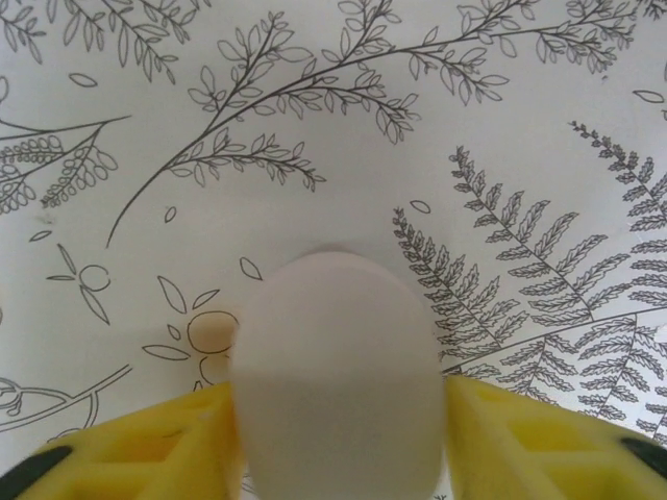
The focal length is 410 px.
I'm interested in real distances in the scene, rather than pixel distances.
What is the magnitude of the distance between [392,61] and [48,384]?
0.112 meters

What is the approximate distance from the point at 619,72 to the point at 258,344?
10.1cm

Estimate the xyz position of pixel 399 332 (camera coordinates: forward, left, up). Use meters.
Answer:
(0.075, -0.012, -0.015)

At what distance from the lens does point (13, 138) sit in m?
0.089

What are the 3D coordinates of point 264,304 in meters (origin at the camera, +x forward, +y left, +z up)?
(0.077, 0.014, -0.010)

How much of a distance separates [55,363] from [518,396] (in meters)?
0.105

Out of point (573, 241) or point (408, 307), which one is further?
point (573, 241)

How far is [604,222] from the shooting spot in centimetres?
9.9

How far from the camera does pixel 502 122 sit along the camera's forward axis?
0.309ft

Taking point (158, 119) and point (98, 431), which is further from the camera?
point (158, 119)

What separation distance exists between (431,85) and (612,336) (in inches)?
3.11

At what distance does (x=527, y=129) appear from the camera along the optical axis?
0.311 ft

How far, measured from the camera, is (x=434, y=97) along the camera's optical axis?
0.303 feet

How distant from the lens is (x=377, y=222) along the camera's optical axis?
0.096 meters

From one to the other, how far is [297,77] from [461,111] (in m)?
0.038

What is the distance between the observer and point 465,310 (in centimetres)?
10.1

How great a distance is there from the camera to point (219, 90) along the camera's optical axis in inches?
3.53

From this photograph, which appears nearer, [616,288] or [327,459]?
[327,459]

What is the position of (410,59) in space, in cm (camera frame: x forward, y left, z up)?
(9.1, -1.6, 4.3)

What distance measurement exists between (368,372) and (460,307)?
3.8cm

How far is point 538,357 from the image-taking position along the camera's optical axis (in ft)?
0.342
